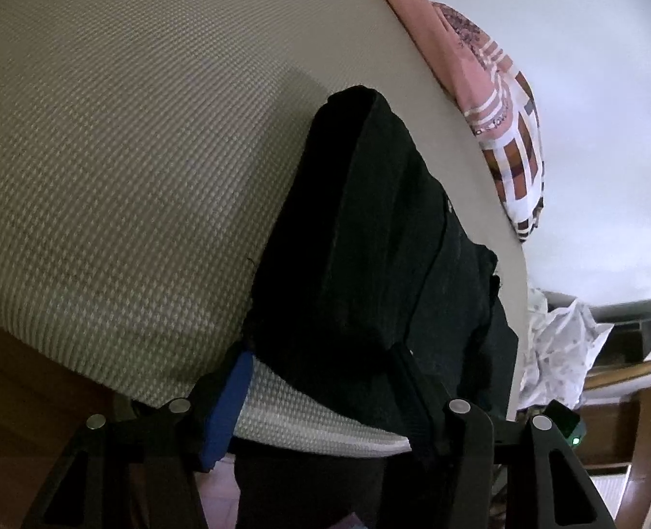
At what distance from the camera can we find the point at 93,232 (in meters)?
0.082

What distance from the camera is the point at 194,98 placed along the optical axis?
11.6 cm

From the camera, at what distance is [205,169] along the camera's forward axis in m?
0.118

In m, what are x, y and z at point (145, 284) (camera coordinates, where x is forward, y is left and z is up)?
(0.095, 0.066, -0.007)

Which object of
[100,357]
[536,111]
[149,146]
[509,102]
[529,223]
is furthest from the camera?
[529,223]

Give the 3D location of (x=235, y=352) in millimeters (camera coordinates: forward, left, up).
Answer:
(101, 32, -32)

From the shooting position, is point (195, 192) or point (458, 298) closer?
point (195, 192)

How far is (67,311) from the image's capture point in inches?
2.85

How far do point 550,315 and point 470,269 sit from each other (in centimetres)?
116.2

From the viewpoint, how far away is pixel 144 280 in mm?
95

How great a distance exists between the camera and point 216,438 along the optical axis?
68 mm

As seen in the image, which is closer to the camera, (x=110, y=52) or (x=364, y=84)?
(x=110, y=52)

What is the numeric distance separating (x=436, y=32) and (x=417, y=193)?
380 mm

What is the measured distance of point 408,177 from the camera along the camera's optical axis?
16.5 centimetres

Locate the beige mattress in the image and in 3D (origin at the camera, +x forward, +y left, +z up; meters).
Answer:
(114, 160), at (0.089, 0.081, 0.041)

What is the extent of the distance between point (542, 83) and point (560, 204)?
41.9cm

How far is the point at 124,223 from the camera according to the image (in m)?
0.091

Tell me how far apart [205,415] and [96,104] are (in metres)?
0.124
